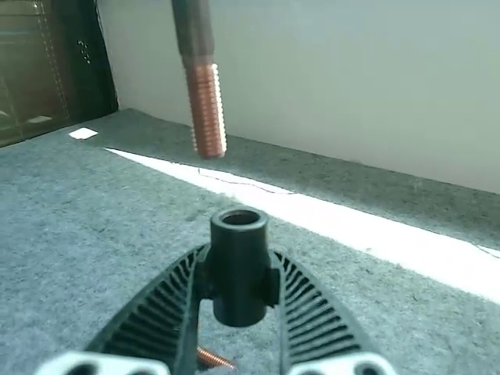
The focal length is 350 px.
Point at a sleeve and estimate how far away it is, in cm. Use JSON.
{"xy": [238, 262], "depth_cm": 11.0}
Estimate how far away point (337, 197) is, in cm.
42.2
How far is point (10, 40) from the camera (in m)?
0.610
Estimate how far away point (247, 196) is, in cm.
43.1
